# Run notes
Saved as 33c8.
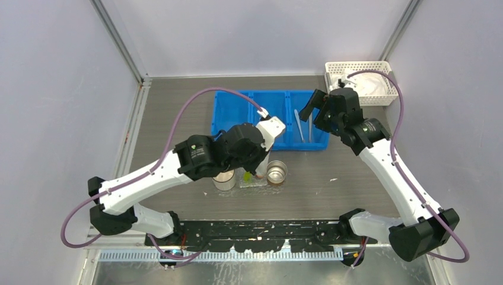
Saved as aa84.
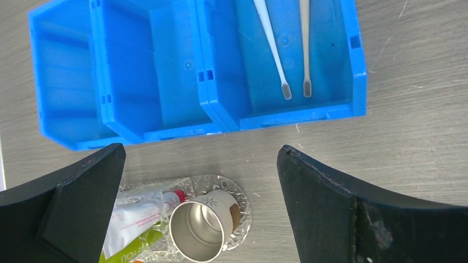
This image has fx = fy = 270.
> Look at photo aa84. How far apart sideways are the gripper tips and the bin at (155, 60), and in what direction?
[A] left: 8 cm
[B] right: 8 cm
A
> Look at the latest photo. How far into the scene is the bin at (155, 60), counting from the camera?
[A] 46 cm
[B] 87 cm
A
